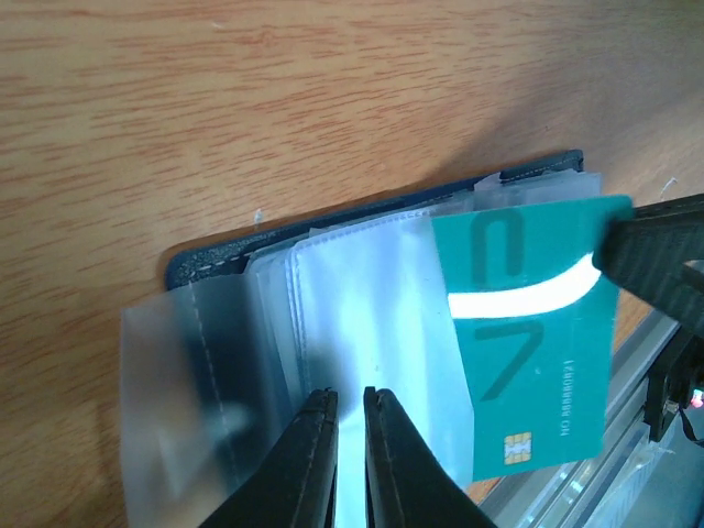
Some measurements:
Question: What's the spatial distance between the spot at pixel (557, 177) and the spot at pixel (373, 405)? Answer in centimetres.
Answer: 10.5

Question: What's the spatial distance between the spot at pixel (67, 386) and the spot at pixel (481, 416)? Answer in centimetres.
Answer: 10.5

Question: What's the spatial distance between the spot at pixel (173, 73) and the spot at pixel (175, 240)? Answer in centimetres.
Answer: 2.8

Question: Depth estimate for the spot at pixel (175, 240), please. Answer in centimetres.
Answer: 7.6

Question: Report the depth value at the spot at pixel (67, 386). Answer in centimetres.
Answer: 6.9

Question: From where this photo was taken, how far away is the spot at pixel (129, 248)? Answer in centimetres.
Answer: 7.1

Question: Depth-wise, which is further back, the spot at pixel (173, 73) or the spot at pixel (481, 416)?
Answer: spot at pixel (481, 416)

